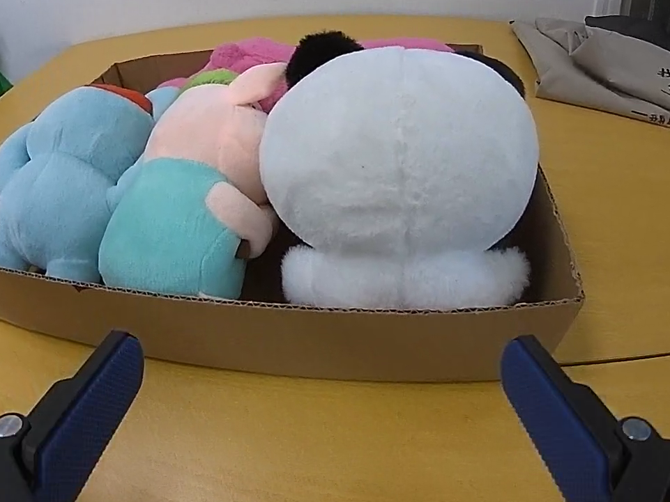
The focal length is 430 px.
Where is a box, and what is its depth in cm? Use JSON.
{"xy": [256, 333], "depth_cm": 21.2}
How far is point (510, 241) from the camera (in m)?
0.233
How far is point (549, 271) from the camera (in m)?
0.225
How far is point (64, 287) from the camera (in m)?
0.209
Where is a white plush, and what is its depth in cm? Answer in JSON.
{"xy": [400, 161], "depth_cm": 18.7}
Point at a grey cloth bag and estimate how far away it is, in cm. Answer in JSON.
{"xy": [586, 66], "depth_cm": 50.8}
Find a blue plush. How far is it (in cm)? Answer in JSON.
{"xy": [56, 170], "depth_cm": 27.2}
